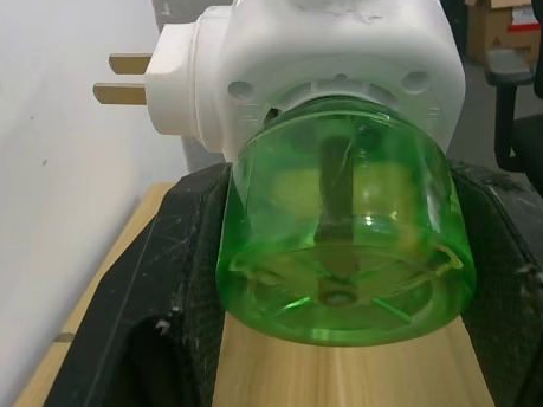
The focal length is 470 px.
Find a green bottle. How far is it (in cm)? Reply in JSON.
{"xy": [346, 251], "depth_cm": 6.9}
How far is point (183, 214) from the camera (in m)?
0.072
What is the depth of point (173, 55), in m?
0.107
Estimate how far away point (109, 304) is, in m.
0.060
